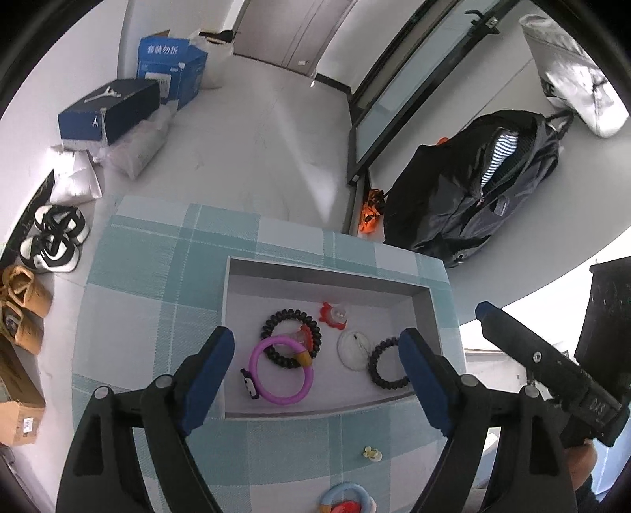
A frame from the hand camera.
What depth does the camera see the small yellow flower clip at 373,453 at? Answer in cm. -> roughly 18 cm
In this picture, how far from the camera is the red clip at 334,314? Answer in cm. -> roughly 22 cm
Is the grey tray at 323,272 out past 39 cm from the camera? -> no
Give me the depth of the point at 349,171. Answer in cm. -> roughly 109 cm
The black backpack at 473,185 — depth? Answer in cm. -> roughly 32 cm
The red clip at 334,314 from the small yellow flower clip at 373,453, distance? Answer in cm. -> roughly 14 cm
